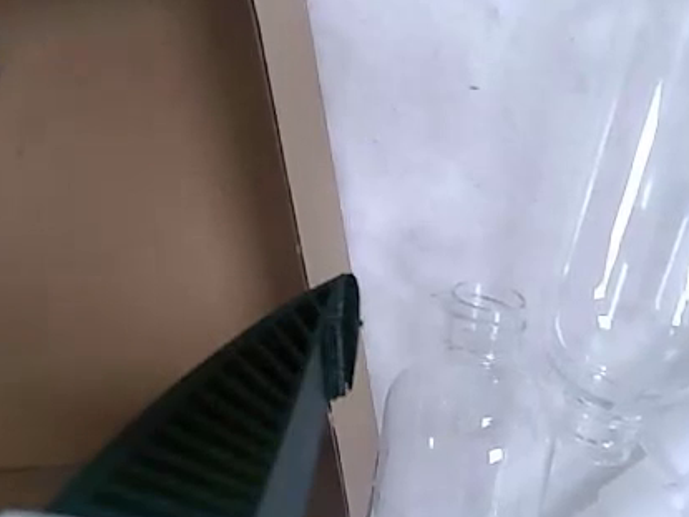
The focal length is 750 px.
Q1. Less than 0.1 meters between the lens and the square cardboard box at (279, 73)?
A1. nope

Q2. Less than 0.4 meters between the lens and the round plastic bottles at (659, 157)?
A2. yep

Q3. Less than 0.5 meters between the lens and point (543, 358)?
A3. yep

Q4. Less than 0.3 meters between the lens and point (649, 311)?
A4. yep

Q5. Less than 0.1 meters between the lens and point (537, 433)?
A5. nope

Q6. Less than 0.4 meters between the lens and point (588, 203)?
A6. yep

